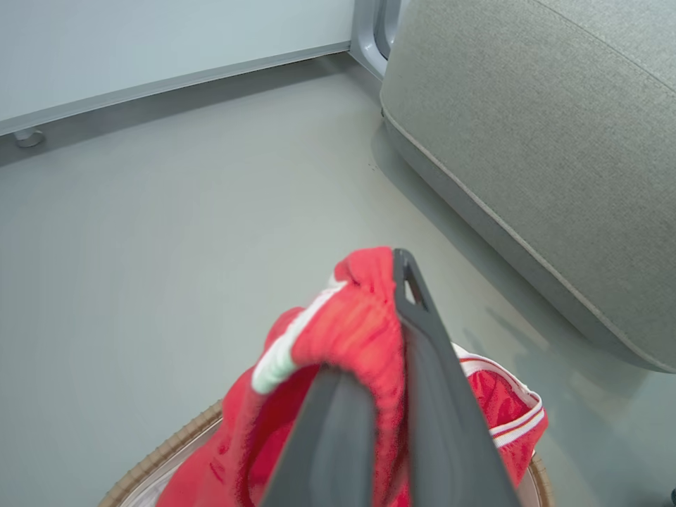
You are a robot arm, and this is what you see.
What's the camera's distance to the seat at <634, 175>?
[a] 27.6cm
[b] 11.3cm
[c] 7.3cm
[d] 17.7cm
[a]
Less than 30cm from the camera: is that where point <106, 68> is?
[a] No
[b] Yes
[a]
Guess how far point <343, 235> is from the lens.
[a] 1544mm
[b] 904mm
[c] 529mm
[c]
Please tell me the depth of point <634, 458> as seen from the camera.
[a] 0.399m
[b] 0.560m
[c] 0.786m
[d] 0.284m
[a]
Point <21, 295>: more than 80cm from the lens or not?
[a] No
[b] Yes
[a]
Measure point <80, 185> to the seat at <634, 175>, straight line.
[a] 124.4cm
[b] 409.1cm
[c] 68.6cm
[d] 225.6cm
[c]
